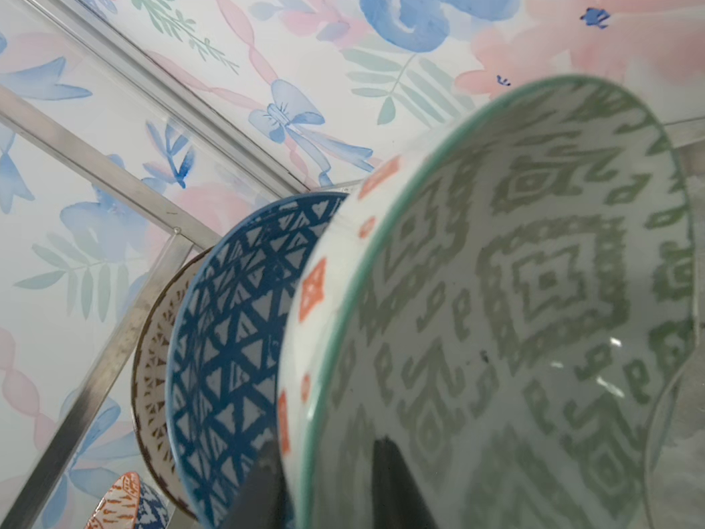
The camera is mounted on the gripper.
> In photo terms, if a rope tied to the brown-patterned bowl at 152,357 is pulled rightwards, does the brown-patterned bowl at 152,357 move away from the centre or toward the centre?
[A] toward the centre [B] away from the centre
[A] toward the centre
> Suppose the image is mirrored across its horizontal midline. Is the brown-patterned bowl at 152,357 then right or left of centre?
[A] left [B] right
[A] left
